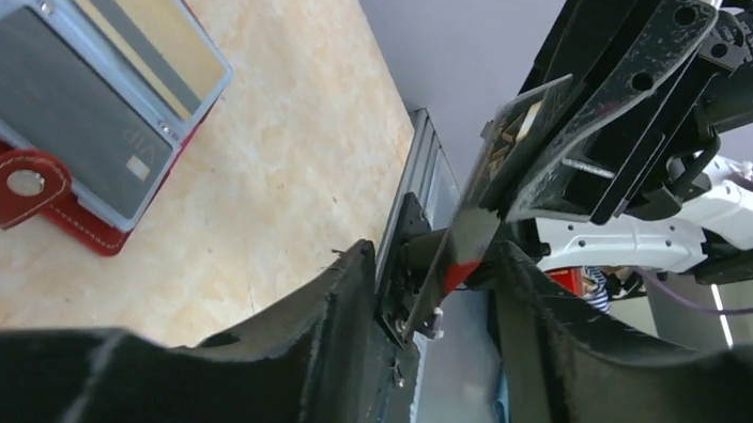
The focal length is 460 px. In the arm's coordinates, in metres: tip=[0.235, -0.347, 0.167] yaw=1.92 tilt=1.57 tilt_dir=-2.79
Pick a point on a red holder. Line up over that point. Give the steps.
Red holder: pixel (1, 206)
Where the gripper would land: (433, 249)
Gap right in the image ≈ -0.065 m
Gap up in the image ≈ 0.015 m
Image right, in the arm's axes = (cos(yaw), sin(yaw)) = (cos(1.92), sin(1.92)) = (-0.342, 0.940)
Image up, in the arm's axes = (-sin(yaw), cos(yaw)) = (-0.940, -0.342)
Move = gap right × image right + gap up × image up = -0.065 × (-0.342, 0.940) + 0.015 × (-0.940, -0.342) = (0.008, -0.066) m
New position = tip + move = (0.235, -0.347) + (0.008, -0.066) = (0.243, -0.413) m
Distance to move = √(0.008² + (-0.066)²) = 0.066 m
Lined up before the move (within 0.02 m)? 0.066 ≥ 0.02, so no
